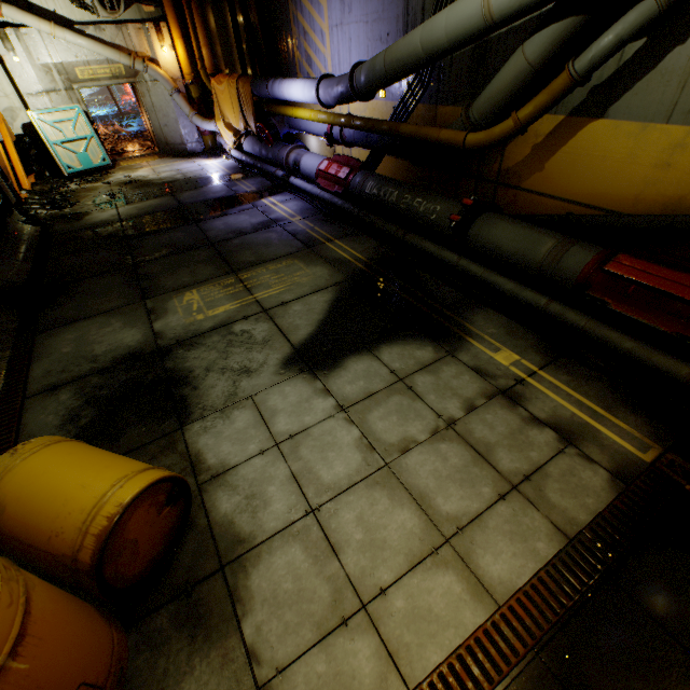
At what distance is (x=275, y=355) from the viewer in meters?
4.32

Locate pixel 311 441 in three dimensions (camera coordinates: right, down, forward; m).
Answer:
(-0.33, 0.93, 3.32)

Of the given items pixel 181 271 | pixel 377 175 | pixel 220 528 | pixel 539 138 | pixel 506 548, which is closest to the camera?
pixel 506 548

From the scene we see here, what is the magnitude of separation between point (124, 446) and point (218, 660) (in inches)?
83.3

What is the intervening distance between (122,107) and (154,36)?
2549 cm

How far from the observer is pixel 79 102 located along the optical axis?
492 inches

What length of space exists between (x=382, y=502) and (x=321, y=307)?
2.96m

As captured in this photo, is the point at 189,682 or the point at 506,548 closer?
the point at 189,682

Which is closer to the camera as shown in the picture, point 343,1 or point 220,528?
point 220,528

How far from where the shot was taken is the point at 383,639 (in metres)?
2.17

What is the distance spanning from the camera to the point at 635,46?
3.93 metres

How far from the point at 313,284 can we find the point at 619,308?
401 centimetres

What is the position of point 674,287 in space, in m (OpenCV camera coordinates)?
(3.37, -0.59, 3.53)

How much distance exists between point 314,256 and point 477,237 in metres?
2.81

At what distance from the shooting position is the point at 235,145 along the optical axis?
1286 centimetres

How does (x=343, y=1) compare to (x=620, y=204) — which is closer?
(x=620, y=204)

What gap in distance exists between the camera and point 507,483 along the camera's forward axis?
9.46 ft

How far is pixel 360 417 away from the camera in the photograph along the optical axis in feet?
11.5

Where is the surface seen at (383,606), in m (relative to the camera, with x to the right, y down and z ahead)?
(0.26, 1.75, 2.30)

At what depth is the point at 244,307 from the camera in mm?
5199

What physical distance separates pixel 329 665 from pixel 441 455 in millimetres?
1698

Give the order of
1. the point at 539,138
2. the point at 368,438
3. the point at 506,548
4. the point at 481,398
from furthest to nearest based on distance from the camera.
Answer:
the point at 539,138 → the point at 481,398 → the point at 368,438 → the point at 506,548

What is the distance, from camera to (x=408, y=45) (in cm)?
509
